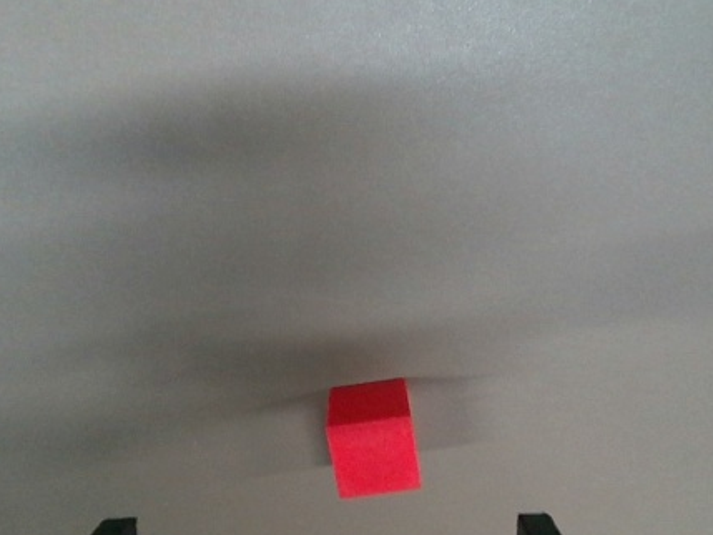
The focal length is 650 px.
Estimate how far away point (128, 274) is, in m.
0.272
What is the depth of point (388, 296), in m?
0.277
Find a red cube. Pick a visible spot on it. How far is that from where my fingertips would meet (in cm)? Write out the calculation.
Where the fingertips would meet: at (328, 527), depth ≈ 16.4 cm
Red cube: at (373, 434), depth ≈ 26.0 cm
Ahead = object depth − fingertip depth = 26.0 − 16.4 = 9.6 cm
Right of the fingertips ≈ 1.2 cm
Down from the fingertips ≈ -0.3 cm
Straight-line distance = √(ahead² + right² + down²) = √(9.6² + 1.2² + (-0.3)²) = 9.7 cm
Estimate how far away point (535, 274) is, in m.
0.274
